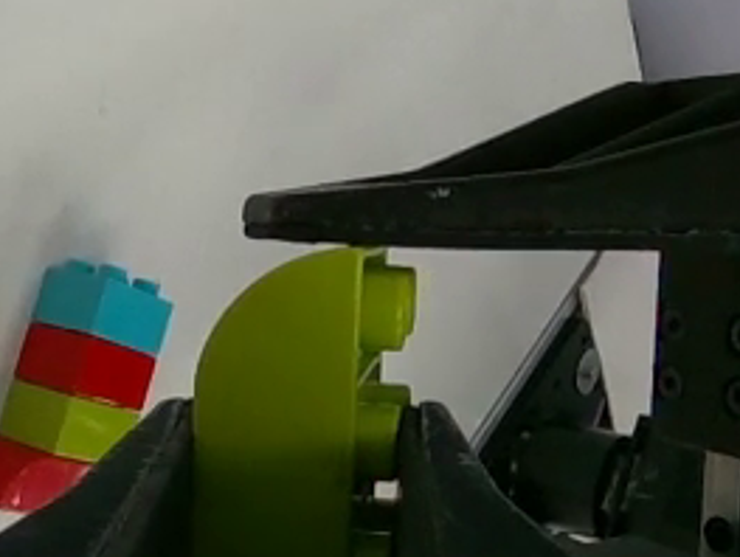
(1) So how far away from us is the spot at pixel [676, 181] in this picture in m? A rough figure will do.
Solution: 0.13 m.
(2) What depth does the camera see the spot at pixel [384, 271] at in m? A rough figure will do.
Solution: 0.14 m.
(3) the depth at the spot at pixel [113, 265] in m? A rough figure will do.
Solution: 0.35 m.
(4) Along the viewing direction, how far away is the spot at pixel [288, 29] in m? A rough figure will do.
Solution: 0.44 m.
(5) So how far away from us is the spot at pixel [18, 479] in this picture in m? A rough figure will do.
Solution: 0.33 m.
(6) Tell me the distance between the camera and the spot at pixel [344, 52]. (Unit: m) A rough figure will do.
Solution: 0.48 m.
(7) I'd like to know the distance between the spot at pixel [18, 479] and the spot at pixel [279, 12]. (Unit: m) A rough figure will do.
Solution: 0.21 m.
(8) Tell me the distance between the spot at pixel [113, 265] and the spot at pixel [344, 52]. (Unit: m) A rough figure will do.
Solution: 0.17 m.
